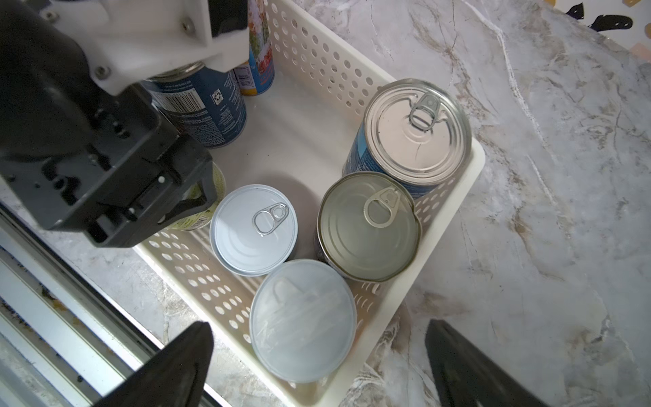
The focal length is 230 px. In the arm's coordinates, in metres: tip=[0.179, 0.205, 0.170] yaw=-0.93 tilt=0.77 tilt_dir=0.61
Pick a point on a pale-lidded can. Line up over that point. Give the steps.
Pale-lidded can: pixel (367, 236)
Where the gripper would land: (318, 311)
Error right in the picture ≈ 0.033 m
Error up in the picture ≈ 0.046 m
Picture right, in the arm's axes = (cos(yaw), sin(yaw)) = (cos(-0.93), sin(-0.93)) = (0.598, -0.802)
Picture up, in the arm's axes = (-sin(yaw), cos(yaw)) = (0.802, 0.598)
Move = error right · picture right + error up · picture up = 0.033 · (0.598, -0.802) + 0.046 · (0.802, 0.598) = (0.057, 0.001) m
Goal = tip + move = (0.179, 0.205) + (0.057, 0.001) = (0.236, 0.206) m
Length of the move = √(0.057² + 0.001²) = 0.057 m
Lined up to begin with (within 0.02 m)? 0.057 ≥ 0.02, so no
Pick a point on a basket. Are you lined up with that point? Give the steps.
Basket: pixel (288, 153)
Where the gripper would land: (318, 311)
Error right in the picture ≈ -0.037 m
Error up in the picture ≈ 0.157 m
Picture right, in the arm's axes = (cos(yaw), sin(yaw)) = (cos(-0.93), sin(-0.93)) = (0.598, -0.802)
Picture up, in the arm's axes = (-sin(yaw), cos(yaw)) = (0.802, 0.598)
Move = error right · picture right + error up · picture up = -0.037 · (0.598, -0.802) + 0.157 · (0.802, 0.598) = (0.104, 0.124) m
Goal = tip + move = (0.179, 0.205) + (0.104, 0.124) = (0.283, 0.329) m
Length of the move = √(0.104² + 0.124²) = 0.162 m
Lined up (within 0.02 m)? 0.162 ≥ 0.02, so no
